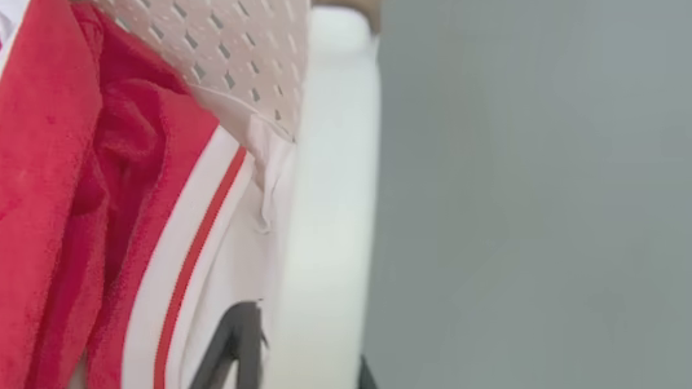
Seen from the camera, the point at (97, 197) lies at a depth of 0.168 m.
From the viewpoint, the point at (507, 331) is farther than the point at (38, 74) by approximately 0.083 m.
Of the point at (248, 49) and the point at (653, 25), the lower depth value goes to the point at (248, 49).
The point at (42, 22) lies at a distance from the point at (97, 197) of about 0.047 m.
The range from the camera to the point at (42, 22) is 0.152 m.
